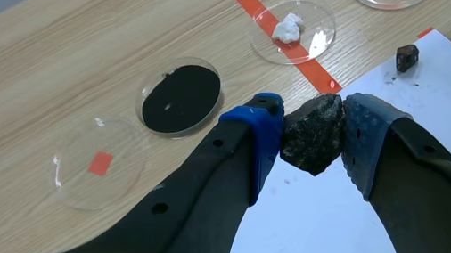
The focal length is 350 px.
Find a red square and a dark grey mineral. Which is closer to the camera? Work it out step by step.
Red square: at (102, 159), depth ~ 32.6 cm
Dark grey mineral: at (312, 142), depth ~ 13.8 cm
Compare the depths: 13.8 < 32.6
Answer: dark grey mineral
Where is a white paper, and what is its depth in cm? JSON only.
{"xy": [312, 248], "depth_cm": 26.0}
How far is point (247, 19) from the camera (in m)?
0.389
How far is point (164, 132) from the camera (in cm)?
32.8
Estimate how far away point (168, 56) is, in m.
0.378
